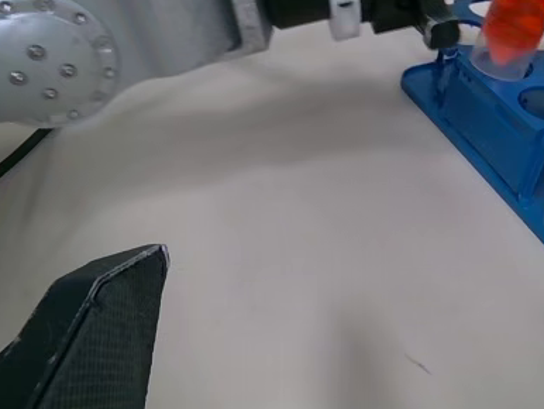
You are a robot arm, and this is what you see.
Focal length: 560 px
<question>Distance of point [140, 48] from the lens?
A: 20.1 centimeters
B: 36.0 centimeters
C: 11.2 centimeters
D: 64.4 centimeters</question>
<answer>A: 20.1 centimeters</answer>
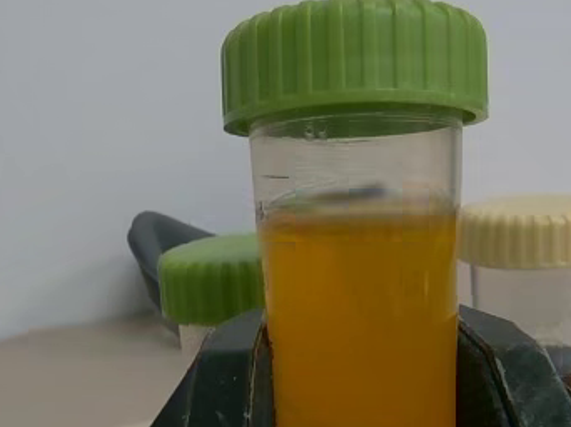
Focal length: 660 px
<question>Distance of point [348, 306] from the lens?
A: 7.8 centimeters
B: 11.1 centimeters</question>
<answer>A: 7.8 centimeters</answer>
